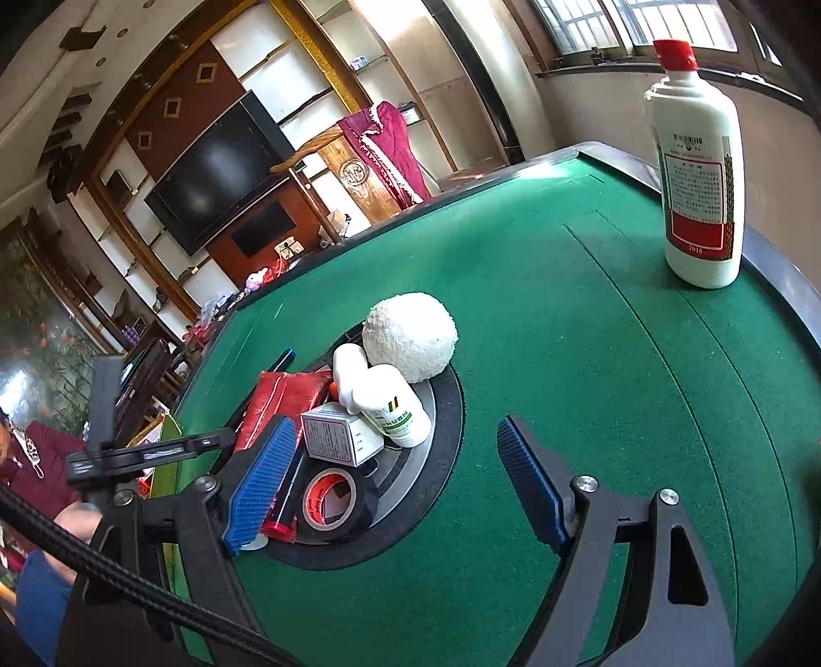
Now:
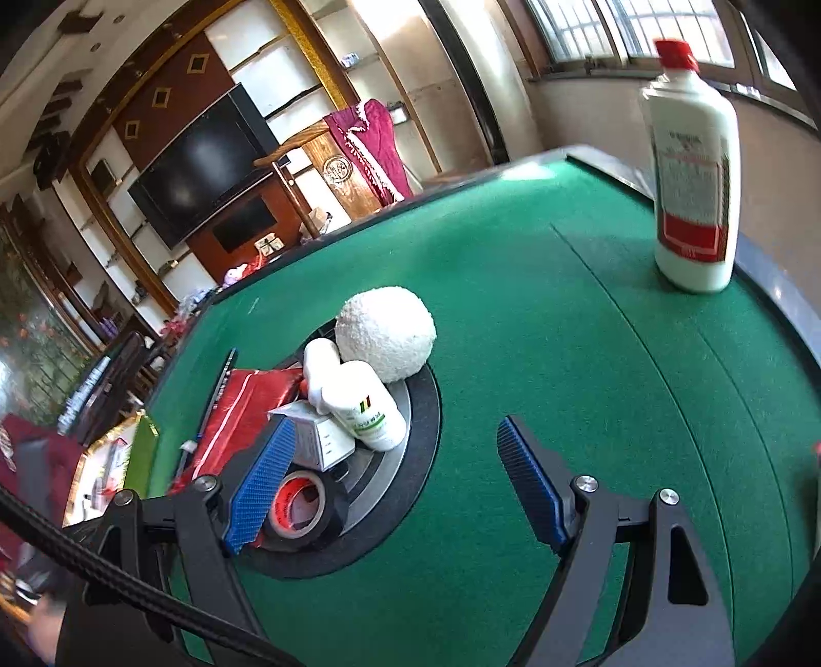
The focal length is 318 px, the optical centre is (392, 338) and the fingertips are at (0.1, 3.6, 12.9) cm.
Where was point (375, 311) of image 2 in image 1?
[399, 317]
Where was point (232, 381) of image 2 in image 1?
[262, 384]
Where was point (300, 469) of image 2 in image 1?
[333, 466]
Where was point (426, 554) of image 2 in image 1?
[445, 547]
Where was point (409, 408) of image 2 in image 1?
[433, 407]
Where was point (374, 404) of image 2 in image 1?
[401, 404]
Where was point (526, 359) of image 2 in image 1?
[542, 358]
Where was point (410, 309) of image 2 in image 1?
[432, 313]
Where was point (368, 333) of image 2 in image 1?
[393, 338]
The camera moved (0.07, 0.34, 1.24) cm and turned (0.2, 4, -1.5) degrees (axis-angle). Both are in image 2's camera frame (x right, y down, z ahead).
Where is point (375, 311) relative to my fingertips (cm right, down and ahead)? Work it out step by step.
Match in image 1: (399, 317)
Lens distortion: small
Corrected for the turn = (399, 317) rotated by (-0.2, -4, 1.5) degrees = (377, 318)
Parallax in y = 318 − 311 = 7 px, too small to triangulate
Depth ≈ 20.0 cm
Right of the camera = (x − centre x) × depth ÷ focal length = (375 − 392) × 20.0 ÷ 318 = -1.1 cm
Down from the camera = (y − centre y) × depth ÷ focal length = (311 − 338) × 20.0 ÷ 318 = -1.7 cm
Offset = (right, down, depth) − fingertips = (-1.1, -1.7, 20.0) − (0.1, 3.6, 12.9) = (-1.2, -5.3, 7.1) cm
Would the fingertips close on that exact spot? no
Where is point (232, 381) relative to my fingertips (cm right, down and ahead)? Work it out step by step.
Match in image 1: (262, 384)
Lens distortion: too large to triangulate
Depth ≈ 26.4 cm
Right of the camera ≈ -14.7 cm
Down from the camera ≈ 4.0 cm
Offset = (right, down, depth) − fingertips = (-14.7, 4.0, 26.4) − (0.1, 3.6, 12.9) = (-14.8, 0.4, 13.5) cm
Would the fingertips close on that exact spot? no
